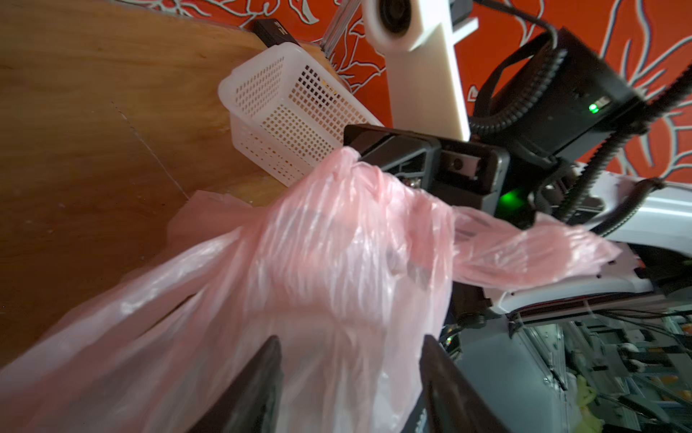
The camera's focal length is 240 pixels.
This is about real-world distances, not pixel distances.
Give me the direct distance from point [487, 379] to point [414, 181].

65.7cm

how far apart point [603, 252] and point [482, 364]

61.8cm

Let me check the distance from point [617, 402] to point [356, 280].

163.9cm

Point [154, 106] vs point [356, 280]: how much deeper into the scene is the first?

27.5cm

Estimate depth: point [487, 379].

56.9cm

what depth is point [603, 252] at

10.5cm

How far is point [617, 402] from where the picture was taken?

102.4cm

